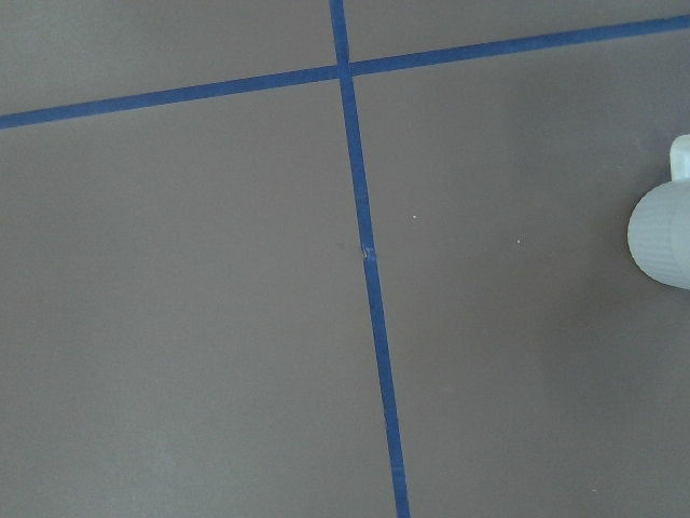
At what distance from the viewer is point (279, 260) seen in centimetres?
37.9

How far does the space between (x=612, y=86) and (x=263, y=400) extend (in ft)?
1.145

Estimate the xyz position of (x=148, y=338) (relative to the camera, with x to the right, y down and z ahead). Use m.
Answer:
(-0.151, 0.058, 0.384)

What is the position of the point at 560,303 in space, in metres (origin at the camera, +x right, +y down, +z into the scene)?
(0.160, 0.031, 0.375)

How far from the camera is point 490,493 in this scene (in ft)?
1.258

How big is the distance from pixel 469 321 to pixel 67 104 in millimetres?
344

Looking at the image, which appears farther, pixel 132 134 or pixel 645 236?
pixel 132 134

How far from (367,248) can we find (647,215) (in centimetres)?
19.7

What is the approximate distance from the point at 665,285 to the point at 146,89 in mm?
414

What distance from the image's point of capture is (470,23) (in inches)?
14.41

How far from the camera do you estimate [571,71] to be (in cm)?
36.6

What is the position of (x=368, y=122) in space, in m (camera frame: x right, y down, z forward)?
(0.017, -0.103, 0.372)

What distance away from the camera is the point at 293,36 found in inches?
14.56

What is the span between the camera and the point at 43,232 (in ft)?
1.254

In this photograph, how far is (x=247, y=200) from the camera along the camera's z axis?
14.85 inches

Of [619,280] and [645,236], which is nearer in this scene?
[645,236]

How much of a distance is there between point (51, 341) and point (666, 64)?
50.6 centimetres

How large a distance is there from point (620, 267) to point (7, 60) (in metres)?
0.486

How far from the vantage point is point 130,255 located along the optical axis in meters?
0.381

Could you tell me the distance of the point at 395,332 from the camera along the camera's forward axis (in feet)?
1.245
